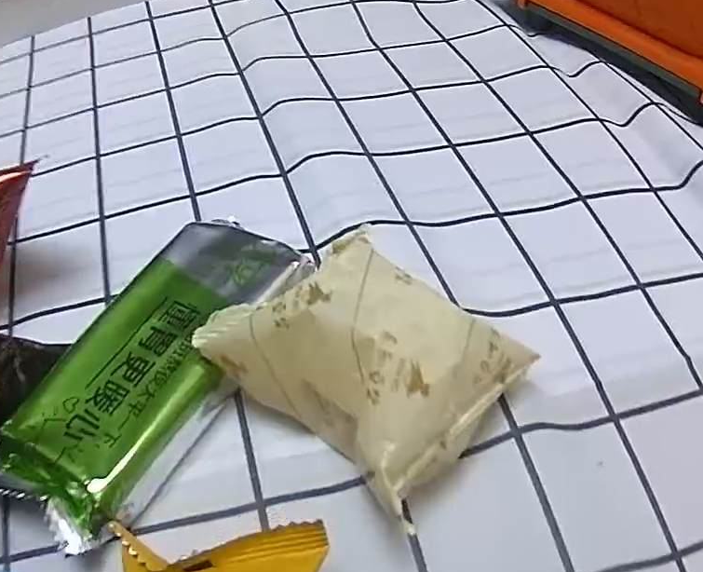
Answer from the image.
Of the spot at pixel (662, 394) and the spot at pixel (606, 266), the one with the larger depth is the spot at pixel (606, 266).
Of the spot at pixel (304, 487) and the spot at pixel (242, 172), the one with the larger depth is the spot at pixel (242, 172).
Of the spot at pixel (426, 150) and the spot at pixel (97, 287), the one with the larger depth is the spot at pixel (426, 150).
